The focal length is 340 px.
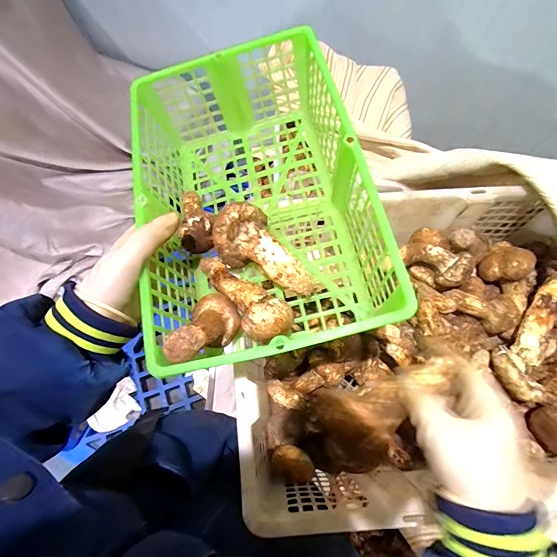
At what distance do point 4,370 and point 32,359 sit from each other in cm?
1.8

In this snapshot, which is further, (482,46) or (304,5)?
(304,5)

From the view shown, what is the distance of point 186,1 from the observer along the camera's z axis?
1.151 metres

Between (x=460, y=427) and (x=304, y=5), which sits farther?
(x=304, y=5)

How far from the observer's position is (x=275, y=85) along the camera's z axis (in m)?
0.416

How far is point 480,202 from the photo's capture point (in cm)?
42.7

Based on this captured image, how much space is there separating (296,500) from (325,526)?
0.160 ft

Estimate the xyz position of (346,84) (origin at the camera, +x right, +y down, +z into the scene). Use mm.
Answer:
(187, -533, 921)

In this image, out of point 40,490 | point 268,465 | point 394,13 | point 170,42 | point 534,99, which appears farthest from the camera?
point 170,42

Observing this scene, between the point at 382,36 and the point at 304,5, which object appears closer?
the point at 382,36

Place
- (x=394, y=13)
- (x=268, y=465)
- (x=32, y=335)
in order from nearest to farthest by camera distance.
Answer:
(x=32, y=335) → (x=268, y=465) → (x=394, y=13)

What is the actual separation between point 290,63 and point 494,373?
45.8cm

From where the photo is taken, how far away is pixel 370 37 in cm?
101.3

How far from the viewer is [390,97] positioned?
917 mm

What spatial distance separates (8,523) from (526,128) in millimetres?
1505

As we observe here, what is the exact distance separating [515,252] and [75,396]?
1.696 ft

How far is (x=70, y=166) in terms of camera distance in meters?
1.150

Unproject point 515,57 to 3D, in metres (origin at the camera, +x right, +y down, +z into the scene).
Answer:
(0.701, -0.652, 0.991)

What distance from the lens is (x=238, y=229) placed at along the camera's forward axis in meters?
0.344

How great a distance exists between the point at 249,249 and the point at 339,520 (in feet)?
0.896

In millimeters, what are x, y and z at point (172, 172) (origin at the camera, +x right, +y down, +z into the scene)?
(-130, -131, 413)

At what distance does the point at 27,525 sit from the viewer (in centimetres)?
16.1

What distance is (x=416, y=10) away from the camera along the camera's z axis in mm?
946
